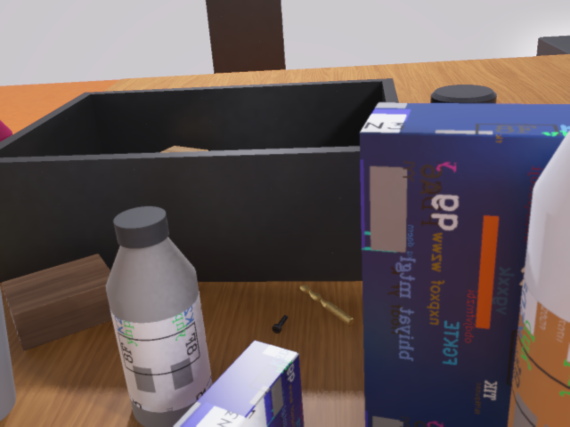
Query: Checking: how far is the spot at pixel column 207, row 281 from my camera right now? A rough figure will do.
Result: 55 centimeters
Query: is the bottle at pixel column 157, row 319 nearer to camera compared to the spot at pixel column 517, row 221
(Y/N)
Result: N
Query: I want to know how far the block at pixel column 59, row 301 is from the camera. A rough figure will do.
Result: 47 centimeters
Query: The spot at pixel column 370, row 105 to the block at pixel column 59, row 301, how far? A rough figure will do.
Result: 42 centimeters
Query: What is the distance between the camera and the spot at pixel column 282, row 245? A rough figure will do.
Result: 53 centimeters
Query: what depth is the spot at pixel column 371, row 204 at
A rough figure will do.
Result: 29 centimeters
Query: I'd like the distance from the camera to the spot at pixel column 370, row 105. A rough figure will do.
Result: 72 centimeters
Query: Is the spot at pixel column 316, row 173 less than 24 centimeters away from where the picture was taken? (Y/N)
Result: N
